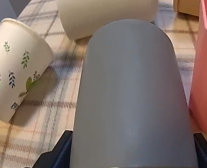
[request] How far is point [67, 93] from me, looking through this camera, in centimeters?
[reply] About 18.6 cm.
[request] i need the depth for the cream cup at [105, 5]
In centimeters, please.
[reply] About 18.2 cm.
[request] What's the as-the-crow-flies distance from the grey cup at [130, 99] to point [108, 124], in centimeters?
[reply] About 1.6 cm.
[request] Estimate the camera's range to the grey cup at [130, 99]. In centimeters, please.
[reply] About 8.9 cm.
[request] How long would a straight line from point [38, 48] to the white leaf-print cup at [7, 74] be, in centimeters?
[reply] About 3.6 cm.
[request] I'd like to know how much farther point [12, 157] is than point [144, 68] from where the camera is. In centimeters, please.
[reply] About 5.6 cm.
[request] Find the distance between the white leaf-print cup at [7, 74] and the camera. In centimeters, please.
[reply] About 15.2 cm.
